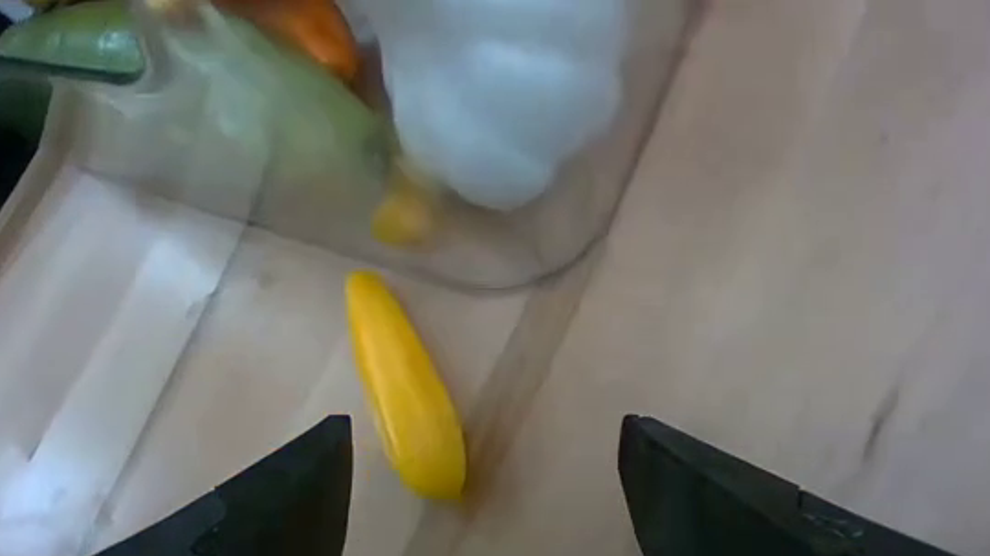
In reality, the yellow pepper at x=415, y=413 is 18 millimeters wide.
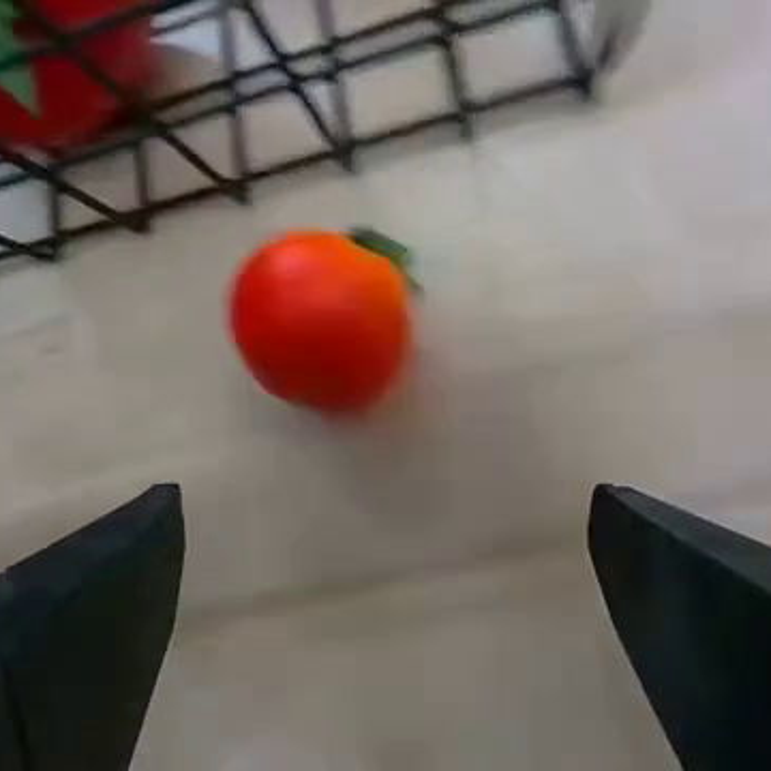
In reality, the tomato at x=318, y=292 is 32 millimeters wide.
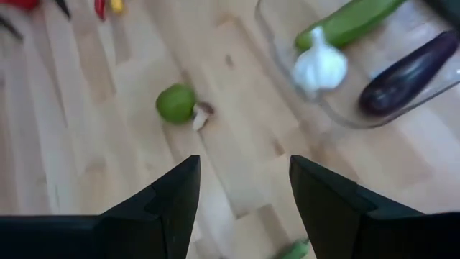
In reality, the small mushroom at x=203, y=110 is 31 millimeters wide.
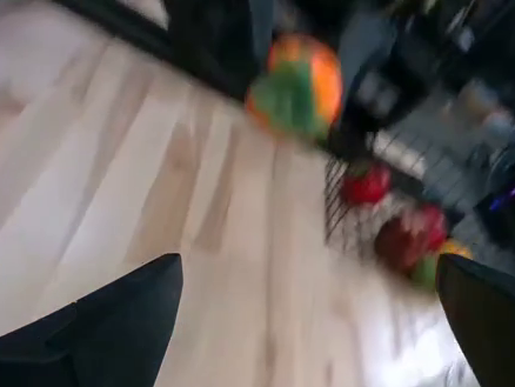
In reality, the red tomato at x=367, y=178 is 68 millimeters wide.
